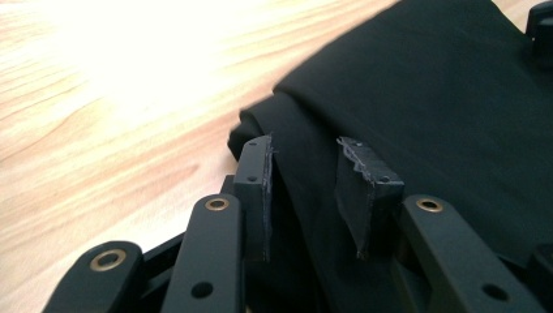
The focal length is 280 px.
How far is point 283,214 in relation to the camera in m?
0.132

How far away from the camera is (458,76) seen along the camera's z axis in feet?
0.702

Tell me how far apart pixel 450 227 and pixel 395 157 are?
0.117m

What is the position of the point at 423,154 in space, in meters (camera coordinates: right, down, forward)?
(0.094, -0.001, 0.181)

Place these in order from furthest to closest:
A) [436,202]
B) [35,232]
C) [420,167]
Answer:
[420,167] > [35,232] > [436,202]

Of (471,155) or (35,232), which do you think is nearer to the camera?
(35,232)

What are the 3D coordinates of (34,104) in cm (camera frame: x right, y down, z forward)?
(-13.1, -2.8, 15.2)

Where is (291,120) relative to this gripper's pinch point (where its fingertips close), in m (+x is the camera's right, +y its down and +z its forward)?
(-0.001, -0.022, 0.049)

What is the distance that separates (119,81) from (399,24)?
211 mm

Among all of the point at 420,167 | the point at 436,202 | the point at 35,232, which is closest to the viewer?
the point at 436,202

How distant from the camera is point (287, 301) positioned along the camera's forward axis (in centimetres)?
11.0

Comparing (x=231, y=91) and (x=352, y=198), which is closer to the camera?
(x=352, y=198)

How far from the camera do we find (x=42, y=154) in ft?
0.459

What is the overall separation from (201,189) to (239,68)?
0.090 metres

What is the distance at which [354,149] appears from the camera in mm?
100

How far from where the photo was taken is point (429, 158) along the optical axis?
180mm

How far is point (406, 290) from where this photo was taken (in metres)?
0.064

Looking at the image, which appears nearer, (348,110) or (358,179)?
(358,179)

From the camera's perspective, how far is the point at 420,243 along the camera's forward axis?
6.2cm

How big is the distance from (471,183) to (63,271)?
223 millimetres

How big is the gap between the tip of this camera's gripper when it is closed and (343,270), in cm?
5.0

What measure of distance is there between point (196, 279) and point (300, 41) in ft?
0.667

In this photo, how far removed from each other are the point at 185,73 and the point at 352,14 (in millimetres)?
158

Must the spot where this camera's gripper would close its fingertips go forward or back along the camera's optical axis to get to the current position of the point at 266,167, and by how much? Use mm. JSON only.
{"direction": "back", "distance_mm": 23}

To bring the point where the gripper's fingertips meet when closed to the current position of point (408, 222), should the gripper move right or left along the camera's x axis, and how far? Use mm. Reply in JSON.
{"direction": "right", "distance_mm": 22}

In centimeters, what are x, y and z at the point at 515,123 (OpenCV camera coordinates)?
(17.4, -2.4, 20.5)

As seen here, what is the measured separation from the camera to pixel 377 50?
0.690 feet
